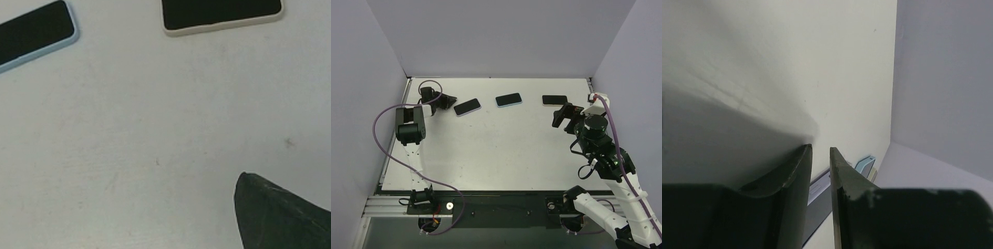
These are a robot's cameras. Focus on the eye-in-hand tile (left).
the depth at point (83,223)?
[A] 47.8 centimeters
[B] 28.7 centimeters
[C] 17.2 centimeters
[A] 47.8 centimeters
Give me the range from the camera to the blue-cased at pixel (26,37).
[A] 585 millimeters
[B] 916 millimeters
[A] 585 millimeters
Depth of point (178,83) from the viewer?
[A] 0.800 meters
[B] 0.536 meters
[B] 0.536 meters
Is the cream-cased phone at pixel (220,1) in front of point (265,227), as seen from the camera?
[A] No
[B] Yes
[A] No
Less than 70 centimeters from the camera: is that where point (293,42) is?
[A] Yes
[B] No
[A] Yes
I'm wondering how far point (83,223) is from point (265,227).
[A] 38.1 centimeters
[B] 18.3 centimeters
[A] 38.1 centimeters
